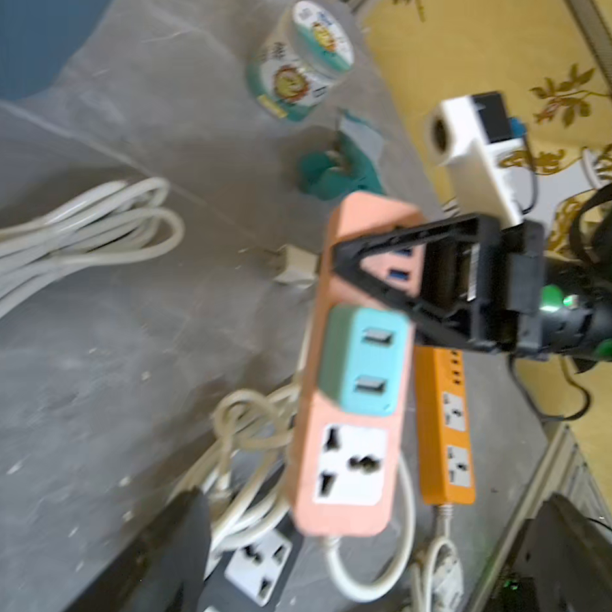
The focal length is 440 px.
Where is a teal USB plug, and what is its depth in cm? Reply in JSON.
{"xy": [362, 369], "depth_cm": 19.0}
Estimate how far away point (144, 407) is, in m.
0.281
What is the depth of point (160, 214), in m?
0.318
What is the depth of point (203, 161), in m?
0.387
